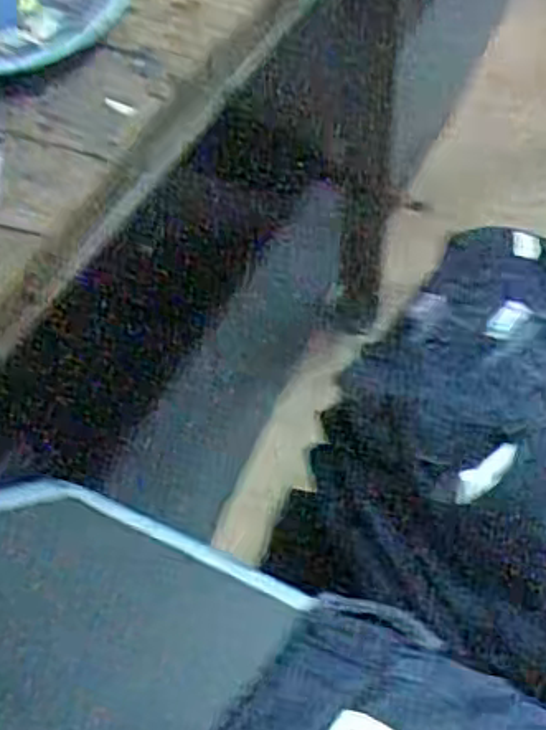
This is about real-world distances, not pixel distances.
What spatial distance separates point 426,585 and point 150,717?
56.7cm

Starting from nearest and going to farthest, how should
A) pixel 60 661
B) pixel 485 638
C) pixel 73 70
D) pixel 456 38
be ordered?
pixel 60 661 → pixel 73 70 → pixel 485 638 → pixel 456 38

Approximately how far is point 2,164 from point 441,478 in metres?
0.492

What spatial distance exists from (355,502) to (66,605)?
52.8cm

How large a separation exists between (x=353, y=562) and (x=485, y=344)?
255mm

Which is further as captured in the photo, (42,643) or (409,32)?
(409,32)

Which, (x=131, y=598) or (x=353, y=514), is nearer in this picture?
(x=131, y=598)

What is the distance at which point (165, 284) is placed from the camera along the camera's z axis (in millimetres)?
823

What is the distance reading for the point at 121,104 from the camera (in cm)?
73.1

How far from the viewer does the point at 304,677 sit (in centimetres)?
39.1

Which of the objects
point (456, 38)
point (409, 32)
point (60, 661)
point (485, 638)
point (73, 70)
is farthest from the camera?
point (456, 38)

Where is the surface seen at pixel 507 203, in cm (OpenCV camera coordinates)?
(56.4, -38.3, 226.1)

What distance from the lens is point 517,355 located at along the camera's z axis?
2.997ft

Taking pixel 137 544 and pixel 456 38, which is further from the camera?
pixel 456 38

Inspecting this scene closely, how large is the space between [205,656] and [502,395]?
0.557m

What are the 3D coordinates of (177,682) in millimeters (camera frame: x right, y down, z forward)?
(-43, 141, 401)

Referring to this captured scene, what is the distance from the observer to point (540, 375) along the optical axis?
90.7cm

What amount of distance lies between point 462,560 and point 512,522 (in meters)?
0.062

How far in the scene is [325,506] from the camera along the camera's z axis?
0.928 m

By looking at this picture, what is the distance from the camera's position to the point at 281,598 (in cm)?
42.1

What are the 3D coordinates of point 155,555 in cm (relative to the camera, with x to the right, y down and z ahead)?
(-5.6, 9.1, 43.9)

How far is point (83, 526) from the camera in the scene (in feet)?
1.477

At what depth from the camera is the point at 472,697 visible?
37.5cm
